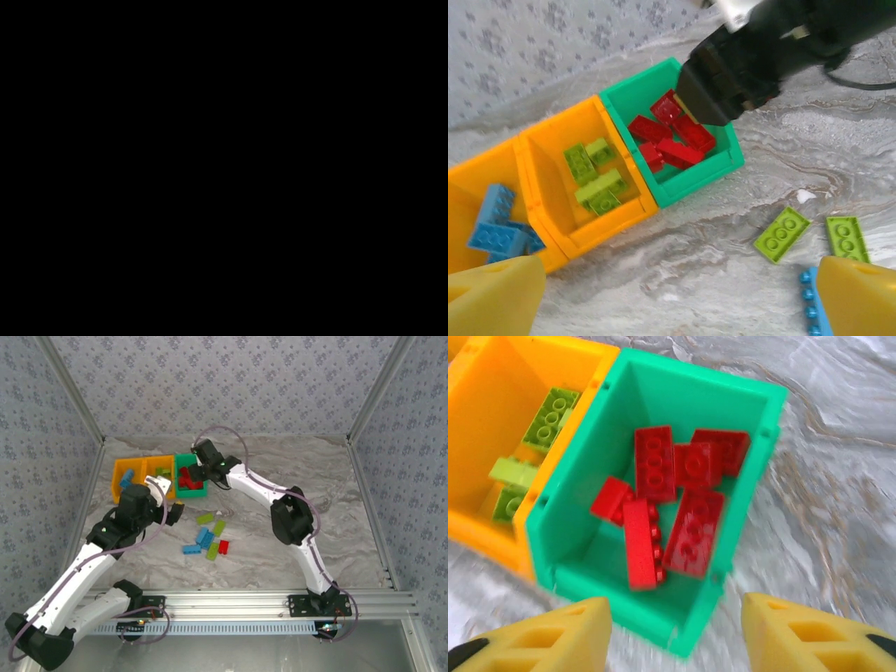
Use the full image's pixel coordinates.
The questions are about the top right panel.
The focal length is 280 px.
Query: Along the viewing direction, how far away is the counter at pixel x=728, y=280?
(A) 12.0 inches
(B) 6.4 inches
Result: A
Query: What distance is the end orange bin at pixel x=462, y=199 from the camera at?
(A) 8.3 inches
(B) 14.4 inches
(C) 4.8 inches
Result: B
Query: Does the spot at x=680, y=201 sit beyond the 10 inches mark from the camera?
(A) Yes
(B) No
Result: A
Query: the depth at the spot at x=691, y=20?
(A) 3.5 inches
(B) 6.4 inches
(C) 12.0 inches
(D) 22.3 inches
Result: D
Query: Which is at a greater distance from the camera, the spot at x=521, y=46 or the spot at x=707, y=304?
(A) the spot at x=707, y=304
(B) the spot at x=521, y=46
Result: B
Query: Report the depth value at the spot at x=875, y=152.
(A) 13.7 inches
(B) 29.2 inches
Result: A
